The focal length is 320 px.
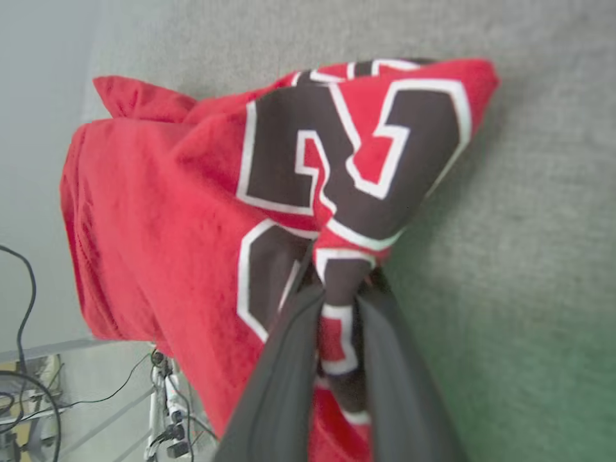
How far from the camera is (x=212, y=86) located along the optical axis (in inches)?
7.05

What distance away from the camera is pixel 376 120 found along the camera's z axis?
8.4 centimetres

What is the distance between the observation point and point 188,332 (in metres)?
0.12

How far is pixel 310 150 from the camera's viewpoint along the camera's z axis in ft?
0.35

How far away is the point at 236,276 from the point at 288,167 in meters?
0.04

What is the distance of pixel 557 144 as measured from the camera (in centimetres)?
6.7

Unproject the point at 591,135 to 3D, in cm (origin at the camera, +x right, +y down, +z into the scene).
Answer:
(6.3, -2.1, 6.2)

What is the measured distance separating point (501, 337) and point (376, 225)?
47mm

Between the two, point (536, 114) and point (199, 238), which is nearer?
point (536, 114)

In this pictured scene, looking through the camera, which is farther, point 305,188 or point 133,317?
point 133,317

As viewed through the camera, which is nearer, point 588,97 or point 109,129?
point 588,97

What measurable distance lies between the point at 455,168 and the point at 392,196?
0.03 metres

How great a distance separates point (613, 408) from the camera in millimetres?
64

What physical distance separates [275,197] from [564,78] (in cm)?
8.9

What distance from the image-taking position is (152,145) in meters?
0.13

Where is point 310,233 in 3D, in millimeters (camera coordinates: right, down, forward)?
(1, 1, 108)

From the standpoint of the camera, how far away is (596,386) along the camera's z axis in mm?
66

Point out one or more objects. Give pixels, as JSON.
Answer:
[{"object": "printed fabric", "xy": [338, 192]}]
